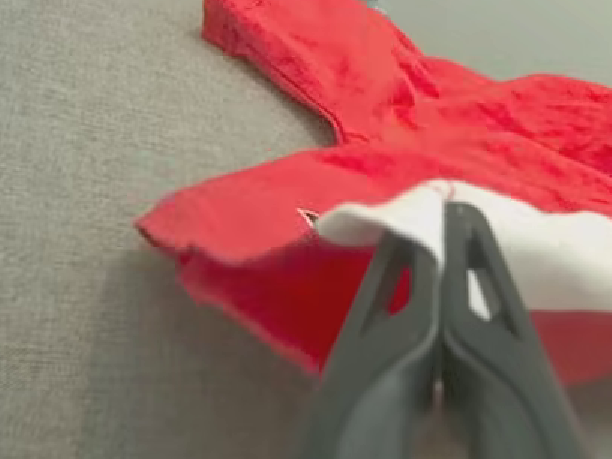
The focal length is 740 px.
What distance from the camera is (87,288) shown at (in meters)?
0.20

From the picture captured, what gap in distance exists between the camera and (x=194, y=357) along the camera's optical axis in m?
0.20

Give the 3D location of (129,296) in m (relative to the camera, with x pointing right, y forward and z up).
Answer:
(-0.047, 0.210, -0.018)

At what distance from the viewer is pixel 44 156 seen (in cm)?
23.2

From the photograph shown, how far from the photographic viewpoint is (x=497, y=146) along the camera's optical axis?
0.31 metres

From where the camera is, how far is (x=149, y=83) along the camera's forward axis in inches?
11.03

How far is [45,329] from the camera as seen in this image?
7.59 inches

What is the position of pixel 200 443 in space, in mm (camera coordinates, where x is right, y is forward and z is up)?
(-25, 188, -52)

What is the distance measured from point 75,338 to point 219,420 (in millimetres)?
41

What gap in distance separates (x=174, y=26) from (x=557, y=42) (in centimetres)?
63.8

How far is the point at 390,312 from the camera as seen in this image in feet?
0.28

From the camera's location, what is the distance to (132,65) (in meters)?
0.28

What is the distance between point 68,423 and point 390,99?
0.629 ft

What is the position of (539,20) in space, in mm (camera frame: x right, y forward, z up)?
(270, 812, 244)

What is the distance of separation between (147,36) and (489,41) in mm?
605

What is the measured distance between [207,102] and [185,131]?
24 millimetres

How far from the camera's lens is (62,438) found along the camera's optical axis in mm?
176

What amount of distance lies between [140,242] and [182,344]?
0.04 metres
